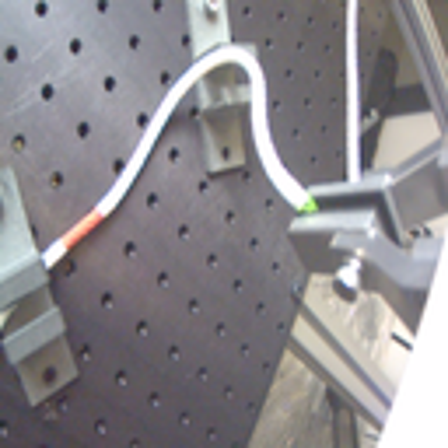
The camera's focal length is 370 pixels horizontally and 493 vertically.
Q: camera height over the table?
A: 18.9 centimeters.
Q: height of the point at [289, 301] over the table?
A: 0.0 centimeters.
